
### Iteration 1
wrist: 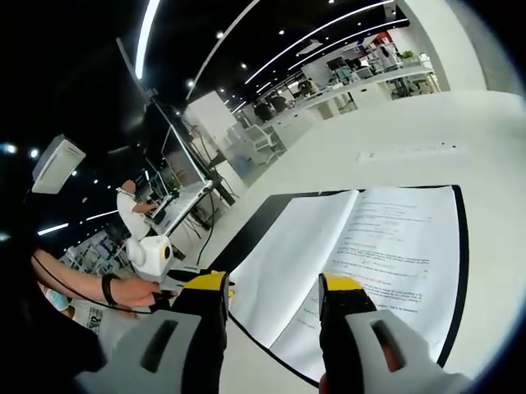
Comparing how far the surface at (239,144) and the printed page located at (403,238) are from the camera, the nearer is the printed page located at (403,238).

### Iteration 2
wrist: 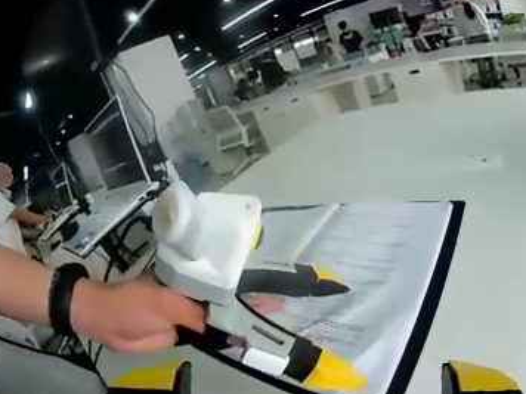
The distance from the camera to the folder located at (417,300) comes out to 26cm.
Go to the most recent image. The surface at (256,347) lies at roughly 20cm from the camera.

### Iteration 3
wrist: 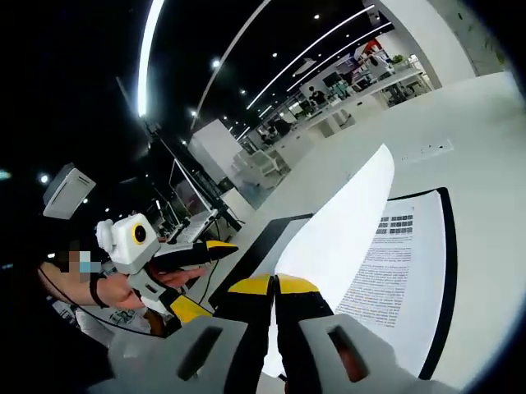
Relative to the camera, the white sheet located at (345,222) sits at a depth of 15cm.
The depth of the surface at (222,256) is 24cm.
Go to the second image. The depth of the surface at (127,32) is 394cm.
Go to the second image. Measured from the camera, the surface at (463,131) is 58cm away.
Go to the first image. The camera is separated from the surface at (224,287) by 9cm.
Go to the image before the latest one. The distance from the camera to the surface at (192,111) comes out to 388cm.
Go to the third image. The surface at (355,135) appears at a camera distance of 68cm.
